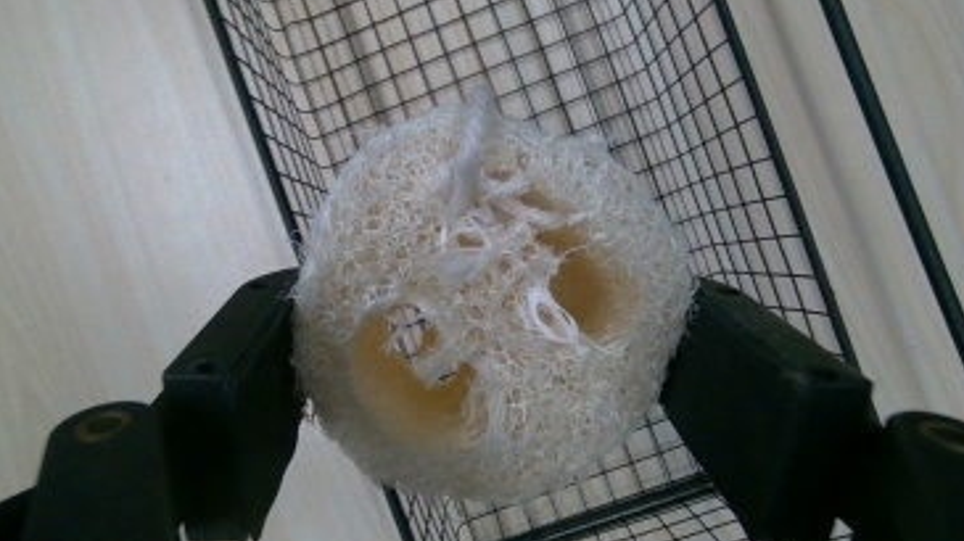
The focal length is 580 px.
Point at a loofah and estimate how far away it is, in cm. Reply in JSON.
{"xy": [495, 286], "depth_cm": 7.0}
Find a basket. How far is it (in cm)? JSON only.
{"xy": [363, 32], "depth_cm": 25.5}
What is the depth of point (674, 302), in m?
0.074
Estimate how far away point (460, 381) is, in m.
0.076
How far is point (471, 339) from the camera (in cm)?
7.2
